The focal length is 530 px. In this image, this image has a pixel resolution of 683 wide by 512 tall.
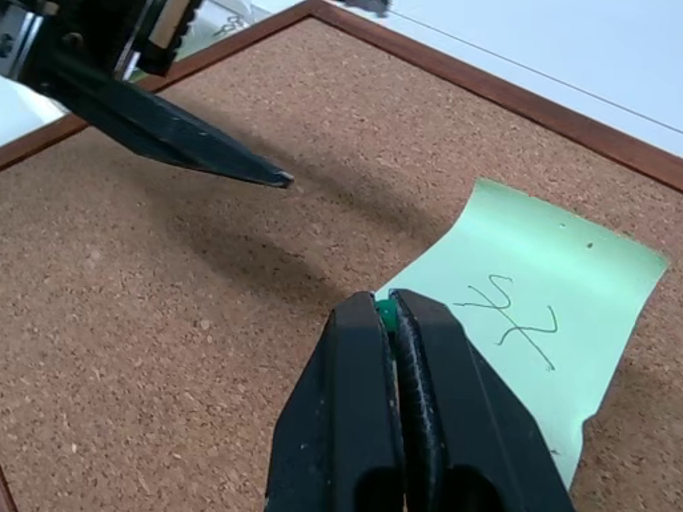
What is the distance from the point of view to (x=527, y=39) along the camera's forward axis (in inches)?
12.95

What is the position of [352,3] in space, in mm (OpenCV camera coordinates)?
(3, -72, 149)

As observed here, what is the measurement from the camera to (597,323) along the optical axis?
127mm

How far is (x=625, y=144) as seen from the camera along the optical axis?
23.5 cm

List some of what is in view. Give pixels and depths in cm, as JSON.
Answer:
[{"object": "green note", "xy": [537, 327], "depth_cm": 12.3}]

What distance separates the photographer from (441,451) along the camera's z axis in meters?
0.061

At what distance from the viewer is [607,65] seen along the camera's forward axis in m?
0.304

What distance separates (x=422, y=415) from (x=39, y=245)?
21.5 cm

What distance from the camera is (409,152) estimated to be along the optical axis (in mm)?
246

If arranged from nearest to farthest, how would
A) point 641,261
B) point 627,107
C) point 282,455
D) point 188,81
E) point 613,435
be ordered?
1. point 282,455
2. point 641,261
3. point 613,435
4. point 627,107
5. point 188,81

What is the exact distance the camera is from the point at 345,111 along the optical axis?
0.890 feet

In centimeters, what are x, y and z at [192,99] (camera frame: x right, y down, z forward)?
(-8.3, -8.8, 29.1)

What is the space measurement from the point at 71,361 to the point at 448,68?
0.760 feet

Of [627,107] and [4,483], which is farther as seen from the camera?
[627,107]

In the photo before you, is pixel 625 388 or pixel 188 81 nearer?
pixel 625 388

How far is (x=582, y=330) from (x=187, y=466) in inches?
4.71

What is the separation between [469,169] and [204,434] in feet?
0.510

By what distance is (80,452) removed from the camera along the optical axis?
164 millimetres
